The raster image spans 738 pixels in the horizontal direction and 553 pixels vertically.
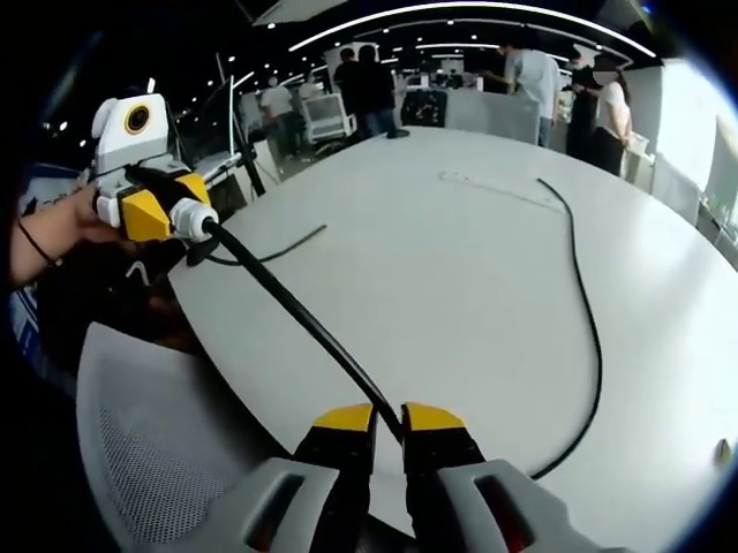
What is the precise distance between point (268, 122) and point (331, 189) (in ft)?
13.004

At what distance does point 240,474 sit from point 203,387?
152 millimetres

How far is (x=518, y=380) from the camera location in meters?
0.200

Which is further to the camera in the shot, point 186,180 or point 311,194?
point 311,194

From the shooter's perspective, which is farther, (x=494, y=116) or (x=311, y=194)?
(x=494, y=116)

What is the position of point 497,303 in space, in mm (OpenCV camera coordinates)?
(141, 21, 267)

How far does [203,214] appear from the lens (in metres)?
0.092

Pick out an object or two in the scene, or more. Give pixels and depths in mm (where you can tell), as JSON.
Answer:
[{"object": "gland", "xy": [194, 220], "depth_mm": 90}, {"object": "cable", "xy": [294, 309]}]

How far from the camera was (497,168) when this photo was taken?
0.553 metres

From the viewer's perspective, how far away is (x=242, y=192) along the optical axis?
1.742 m

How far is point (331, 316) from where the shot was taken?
289 millimetres

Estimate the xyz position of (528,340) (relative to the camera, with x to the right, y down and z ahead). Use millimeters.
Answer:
(163, 60, 227)

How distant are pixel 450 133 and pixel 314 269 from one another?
923mm

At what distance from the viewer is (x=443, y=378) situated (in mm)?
218

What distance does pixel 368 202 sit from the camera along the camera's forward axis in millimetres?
479

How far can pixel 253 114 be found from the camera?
9.455 ft

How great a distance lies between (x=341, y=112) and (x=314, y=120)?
365 mm

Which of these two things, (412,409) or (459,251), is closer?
(412,409)
